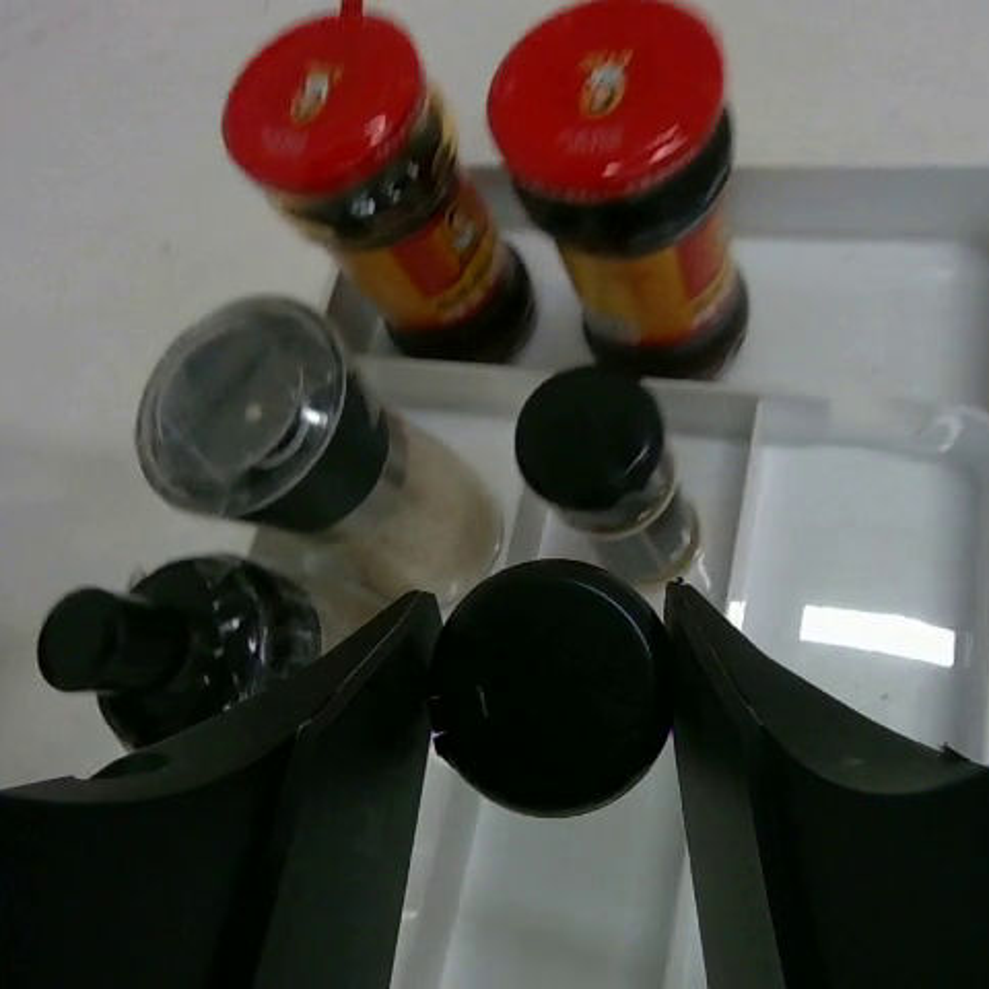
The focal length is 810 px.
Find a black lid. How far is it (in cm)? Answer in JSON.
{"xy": [549, 670], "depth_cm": 13.0}
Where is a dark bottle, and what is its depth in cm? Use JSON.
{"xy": [211, 629], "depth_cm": 21.1}
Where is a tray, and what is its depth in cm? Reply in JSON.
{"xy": [843, 458], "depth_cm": 30.2}
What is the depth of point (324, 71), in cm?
24.0
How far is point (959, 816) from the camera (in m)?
0.040
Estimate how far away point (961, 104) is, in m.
0.343
